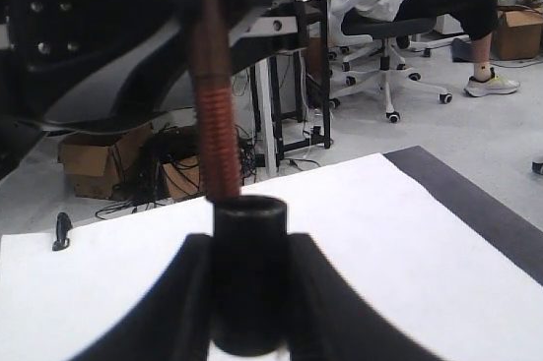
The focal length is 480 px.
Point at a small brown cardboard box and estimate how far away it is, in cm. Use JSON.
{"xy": [517, 35], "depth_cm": 285.0}
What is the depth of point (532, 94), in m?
2.54
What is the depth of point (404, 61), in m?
2.89
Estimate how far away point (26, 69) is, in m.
0.14
